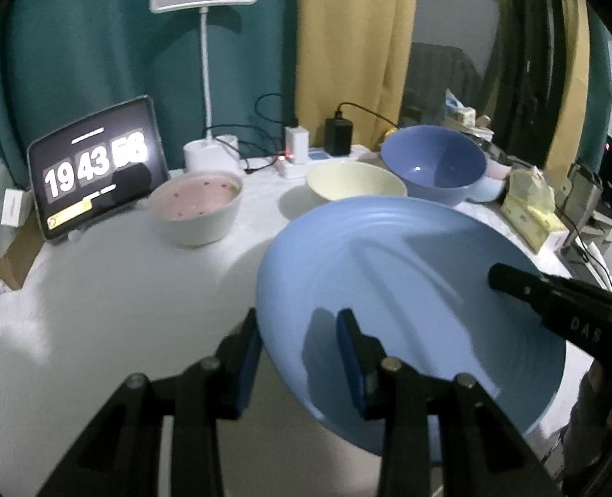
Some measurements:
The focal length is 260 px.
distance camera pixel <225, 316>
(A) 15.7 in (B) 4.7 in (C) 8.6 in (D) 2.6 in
C
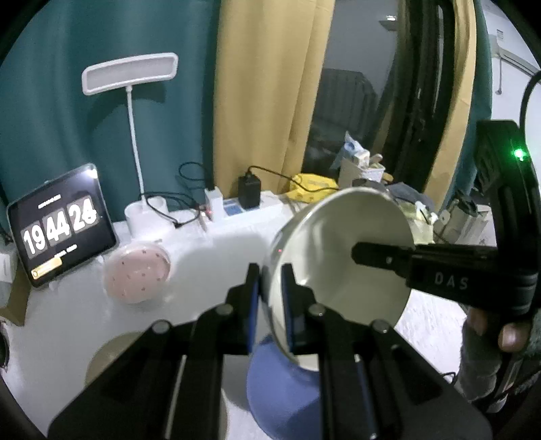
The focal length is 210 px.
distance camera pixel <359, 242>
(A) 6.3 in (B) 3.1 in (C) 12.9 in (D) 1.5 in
A
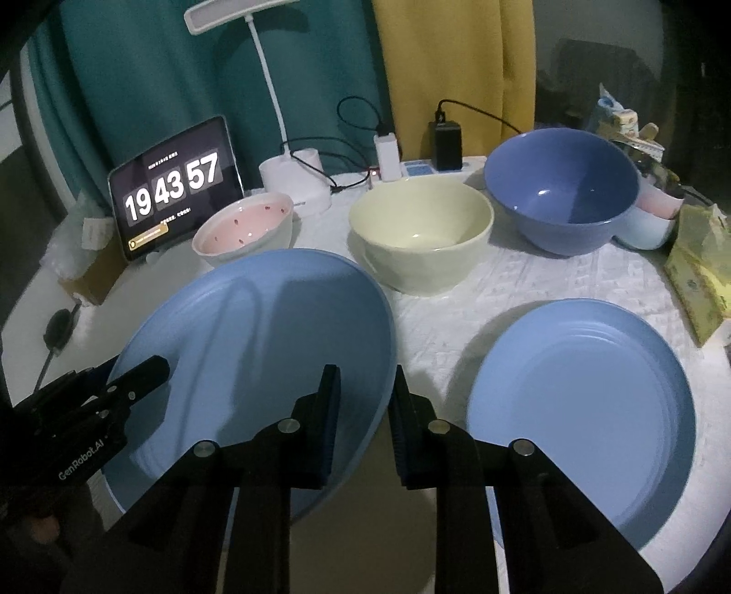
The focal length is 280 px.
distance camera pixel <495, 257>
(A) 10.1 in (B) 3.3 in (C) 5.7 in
A
